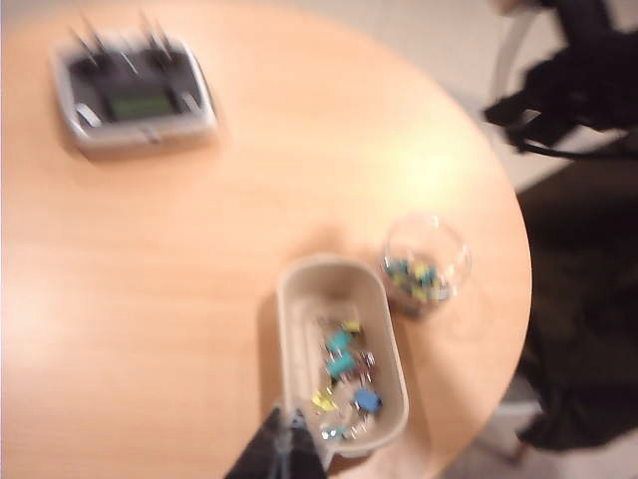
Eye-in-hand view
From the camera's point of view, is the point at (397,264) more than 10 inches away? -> yep
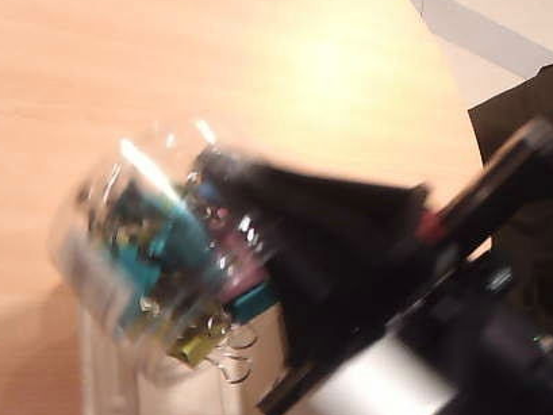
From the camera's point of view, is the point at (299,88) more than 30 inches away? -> nope
